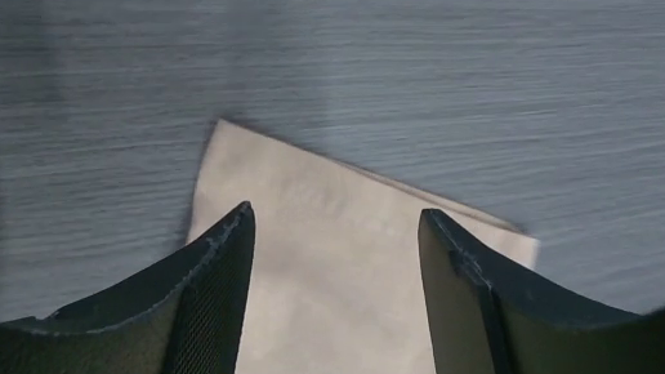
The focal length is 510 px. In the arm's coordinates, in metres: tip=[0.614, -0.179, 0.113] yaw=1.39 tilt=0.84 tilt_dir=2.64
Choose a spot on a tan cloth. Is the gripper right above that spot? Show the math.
Tan cloth: at (334, 368)
Where the gripper would land: (281, 172)
Offset right in the image: about 0.027 m
Offset up in the image: about -0.102 m
Image right, in the arm's axes = (cos(yaw), sin(yaw)) = (cos(1.39), sin(1.39)) = (0.180, 0.984)
Image up, in the arm's axes = (-sin(yaw), cos(yaw)) = (-0.984, 0.180)
Move = offset right * image right + offset up * image up = 0.027 * (0.180, 0.984) + (-0.102) * (-0.984, 0.180) = (0.105, 0.008) m
New position = tip + move = (0.614, -0.179) + (0.105, 0.008) = (0.719, -0.171) m
Length of the move = sqrt(0.105^2 + 0.008^2) = 0.105 m
Lined up (within 0.02 m)? 0.105 >= 0.02, so no
